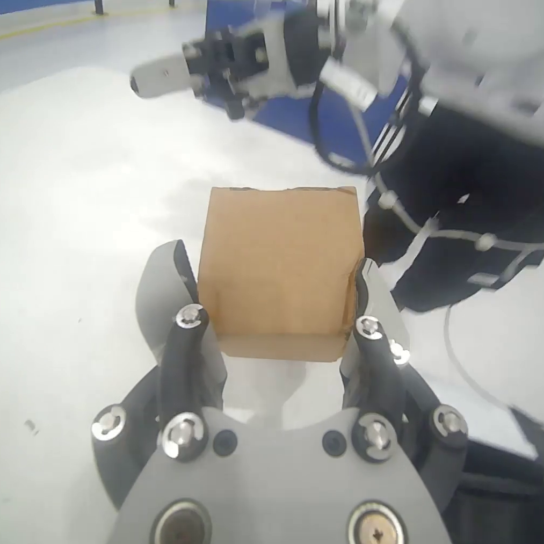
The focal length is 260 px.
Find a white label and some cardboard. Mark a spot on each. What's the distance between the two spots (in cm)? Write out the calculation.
White label: pixel (347, 82), depth ≈ 14.1 cm
Cardboard: pixel (280, 256), depth ≈ 12.6 cm
Offset across the image ≈ 10.5 cm
Depth offset = 14.1 − 12.6 = 1.5 cm
Distance = √(offset across the image² + depth offset²) = √(10.5² + 1.5²) = 10.6 cm
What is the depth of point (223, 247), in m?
0.127
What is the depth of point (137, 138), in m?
0.371
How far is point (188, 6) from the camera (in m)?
3.481
